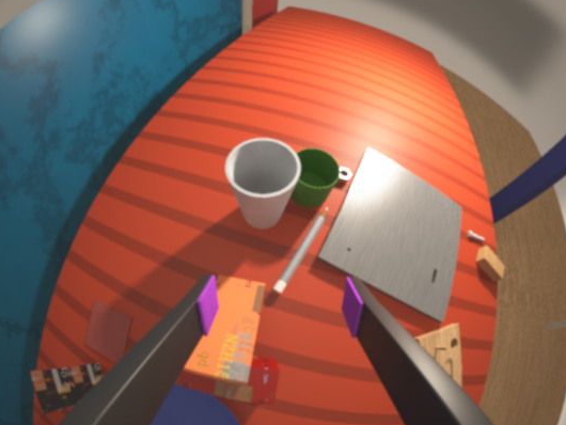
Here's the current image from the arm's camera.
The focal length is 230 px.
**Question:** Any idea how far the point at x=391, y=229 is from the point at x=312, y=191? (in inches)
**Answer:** 4.8 in.

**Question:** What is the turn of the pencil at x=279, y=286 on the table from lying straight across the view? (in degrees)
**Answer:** 59°.

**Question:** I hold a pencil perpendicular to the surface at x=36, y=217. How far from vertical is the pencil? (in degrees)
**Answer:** 90°.

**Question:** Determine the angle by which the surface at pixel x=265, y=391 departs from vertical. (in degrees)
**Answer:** 90°.

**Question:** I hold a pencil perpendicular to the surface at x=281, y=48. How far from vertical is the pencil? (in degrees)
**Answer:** 0°.

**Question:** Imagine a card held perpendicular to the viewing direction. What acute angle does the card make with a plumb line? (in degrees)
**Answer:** 63°.

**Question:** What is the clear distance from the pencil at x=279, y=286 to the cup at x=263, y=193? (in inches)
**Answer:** 1.5 in.

